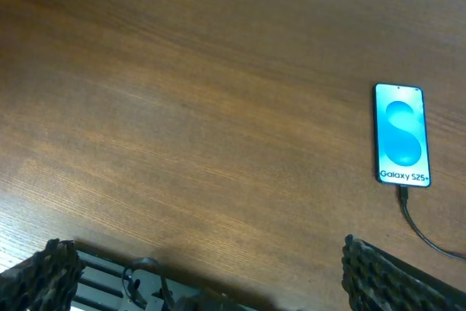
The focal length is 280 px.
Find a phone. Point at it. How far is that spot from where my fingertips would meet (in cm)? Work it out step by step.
Where the fingertips would meet: at (210, 255), depth: about 9.5 cm
Phone: at (399, 116), depth: about 42.0 cm
Ahead = object depth - fingertip depth = 42.0 - 9.5 = 32.5 cm
Right of the fingertips: about 28.3 cm
Down from the fingertips: about -9.4 cm
Straight-line distance = sqrt(ahead^2 + right^2 + down^2) = sqrt(32.5^2 + 28.3^2 + (-9.4)^2) = 44.1 cm
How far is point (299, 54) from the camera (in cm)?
44.7
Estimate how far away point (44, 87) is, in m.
0.414
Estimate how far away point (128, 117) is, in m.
0.408
